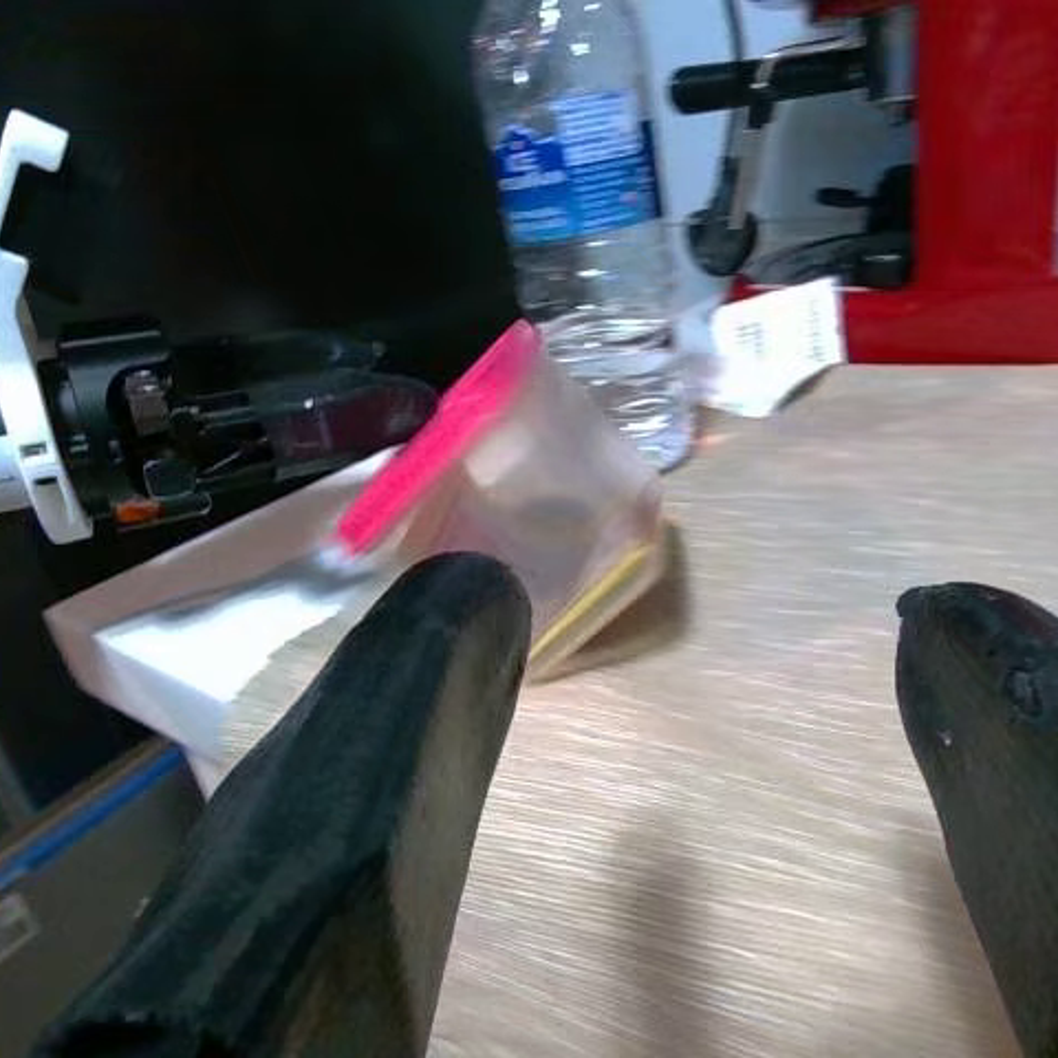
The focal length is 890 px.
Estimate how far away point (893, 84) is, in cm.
48.9
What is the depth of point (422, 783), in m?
0.07
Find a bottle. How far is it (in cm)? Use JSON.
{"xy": [560, 65], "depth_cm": 30.5}
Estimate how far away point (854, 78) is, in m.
0.49
